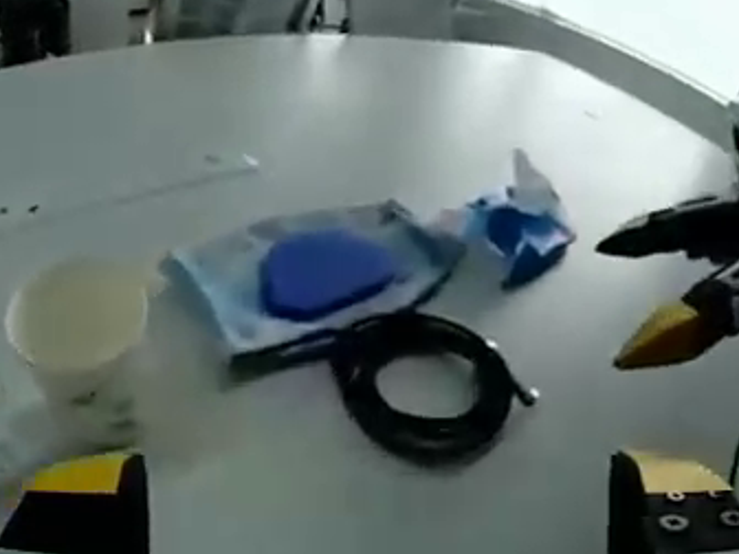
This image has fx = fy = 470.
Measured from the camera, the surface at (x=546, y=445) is 26 centimetres away.
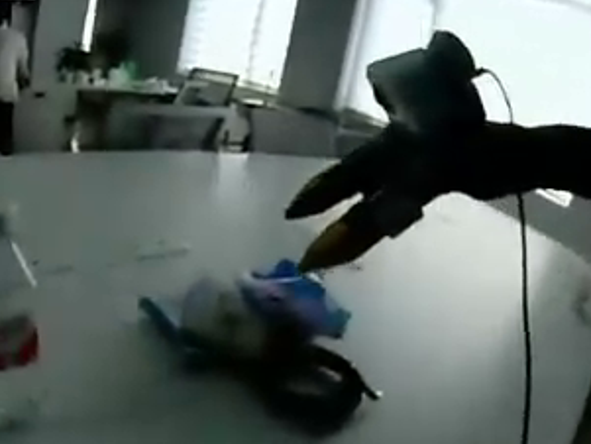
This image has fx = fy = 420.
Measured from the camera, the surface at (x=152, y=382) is 33 centimetres away.
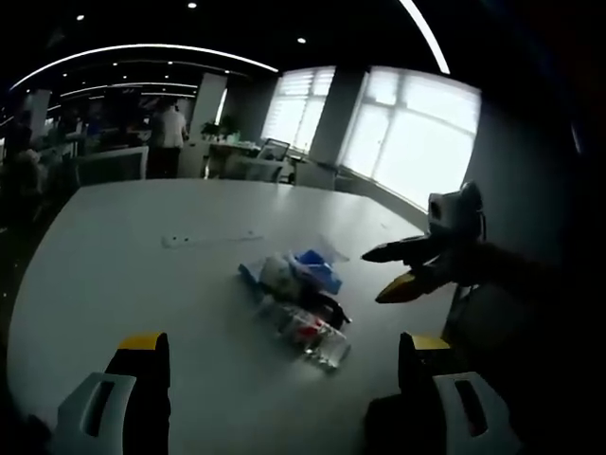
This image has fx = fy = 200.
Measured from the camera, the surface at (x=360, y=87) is 218 centimetres away.
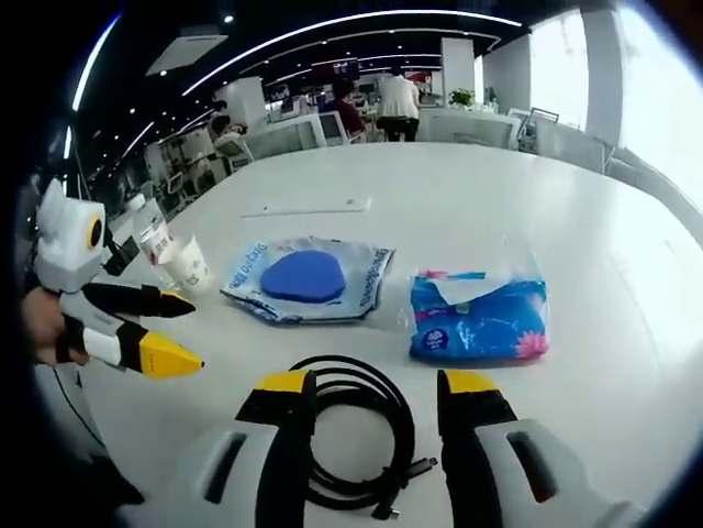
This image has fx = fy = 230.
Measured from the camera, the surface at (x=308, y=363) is 20 centimetres away.
